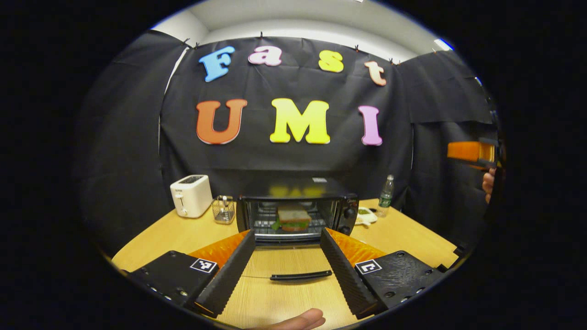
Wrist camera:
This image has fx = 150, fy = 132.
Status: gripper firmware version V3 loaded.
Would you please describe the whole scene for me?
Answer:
A wooden table stands in front of black curtains decorated with large, colourful letters. On it are a white toaster, a glass container, a bottle and a black oven with something like a sandwich inside. Two gripper fingers with black and orange parts reach in from the bottom of the view, and part of a person's hand is visible.
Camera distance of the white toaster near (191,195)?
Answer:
18 inches
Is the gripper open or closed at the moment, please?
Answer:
The gripper is open.
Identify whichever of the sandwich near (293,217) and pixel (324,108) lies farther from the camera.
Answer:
pixel (324,108)
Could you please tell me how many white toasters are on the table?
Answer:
There is one white toaster on the table.
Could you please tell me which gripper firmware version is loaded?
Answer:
Version V3.
